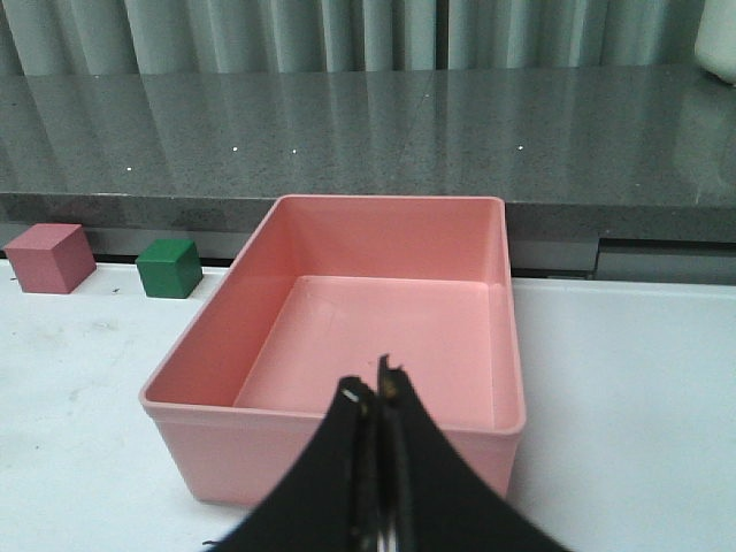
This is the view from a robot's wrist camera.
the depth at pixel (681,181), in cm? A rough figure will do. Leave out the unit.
62
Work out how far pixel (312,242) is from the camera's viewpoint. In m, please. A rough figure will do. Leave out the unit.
0.64
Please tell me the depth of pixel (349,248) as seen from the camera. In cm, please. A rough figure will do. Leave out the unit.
63
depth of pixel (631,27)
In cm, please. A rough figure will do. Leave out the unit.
109
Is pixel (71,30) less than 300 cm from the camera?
yes
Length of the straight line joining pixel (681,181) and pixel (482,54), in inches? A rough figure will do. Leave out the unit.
25
